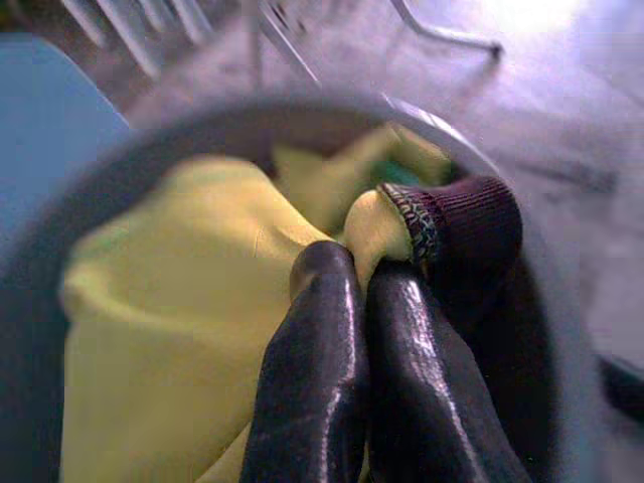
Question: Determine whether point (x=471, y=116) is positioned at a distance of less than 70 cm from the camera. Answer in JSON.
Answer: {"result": false}

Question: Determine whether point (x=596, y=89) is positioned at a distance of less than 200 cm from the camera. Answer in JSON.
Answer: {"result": true}

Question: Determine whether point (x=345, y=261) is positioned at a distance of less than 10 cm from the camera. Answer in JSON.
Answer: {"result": true}

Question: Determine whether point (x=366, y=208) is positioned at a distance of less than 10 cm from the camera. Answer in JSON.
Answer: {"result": true}

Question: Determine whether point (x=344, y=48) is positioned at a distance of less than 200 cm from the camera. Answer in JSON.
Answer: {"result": true}

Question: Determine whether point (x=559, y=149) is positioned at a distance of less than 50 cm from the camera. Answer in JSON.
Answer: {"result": false}

